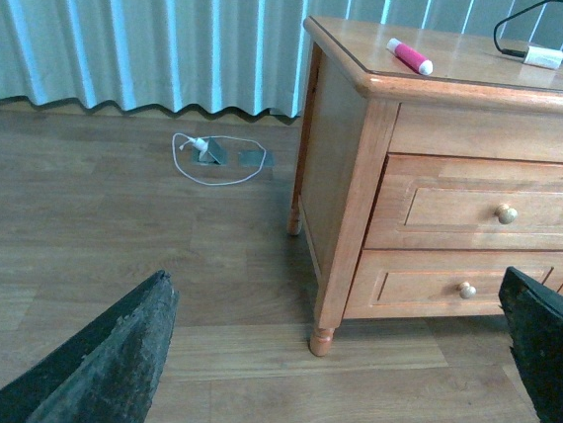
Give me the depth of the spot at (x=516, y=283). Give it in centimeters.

9

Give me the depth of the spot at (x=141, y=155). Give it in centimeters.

124

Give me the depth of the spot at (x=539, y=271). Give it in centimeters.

62

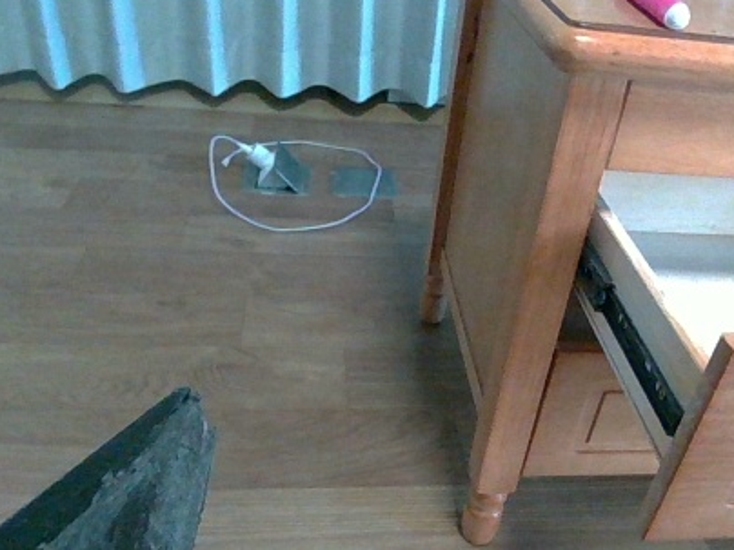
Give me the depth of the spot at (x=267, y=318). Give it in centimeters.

98

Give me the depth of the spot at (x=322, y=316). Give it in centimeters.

99

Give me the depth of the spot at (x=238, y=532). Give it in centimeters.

70

